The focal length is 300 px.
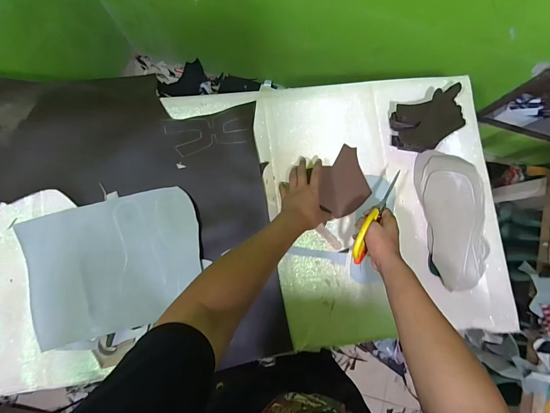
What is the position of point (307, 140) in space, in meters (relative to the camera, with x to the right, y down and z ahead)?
(0.079, -0.158, 0.713)

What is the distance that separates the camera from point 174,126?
692 mm

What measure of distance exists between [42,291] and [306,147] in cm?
64.4

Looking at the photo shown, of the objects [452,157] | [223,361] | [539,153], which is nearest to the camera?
[223,361]

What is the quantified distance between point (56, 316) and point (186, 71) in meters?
1.133

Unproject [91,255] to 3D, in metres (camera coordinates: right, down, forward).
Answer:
(-0.382, 0.102, 0.639)

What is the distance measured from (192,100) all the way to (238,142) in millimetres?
150

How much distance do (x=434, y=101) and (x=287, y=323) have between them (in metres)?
0.589

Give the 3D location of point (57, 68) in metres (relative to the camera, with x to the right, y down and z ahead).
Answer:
(-0.749, -0.474, 1.052)

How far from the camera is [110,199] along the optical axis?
67.1 centimetres

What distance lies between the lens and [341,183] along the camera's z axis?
69.6 cm

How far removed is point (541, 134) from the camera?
1.169 m

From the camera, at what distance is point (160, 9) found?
1.120m

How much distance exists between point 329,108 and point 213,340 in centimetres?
56.6

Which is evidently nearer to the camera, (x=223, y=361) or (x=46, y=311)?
(x=223, y=361)

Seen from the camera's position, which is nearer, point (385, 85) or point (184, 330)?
point (184, 330)

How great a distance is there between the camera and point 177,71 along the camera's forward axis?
55.58 inches

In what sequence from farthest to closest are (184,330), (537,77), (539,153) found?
(539,153), (537,77), (184,330)

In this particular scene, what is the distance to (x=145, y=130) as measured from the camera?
0.679 m

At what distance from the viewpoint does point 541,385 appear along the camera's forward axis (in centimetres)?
76.4

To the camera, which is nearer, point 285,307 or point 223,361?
point 223,361

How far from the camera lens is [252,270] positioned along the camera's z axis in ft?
1.421

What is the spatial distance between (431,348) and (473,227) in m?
0.393
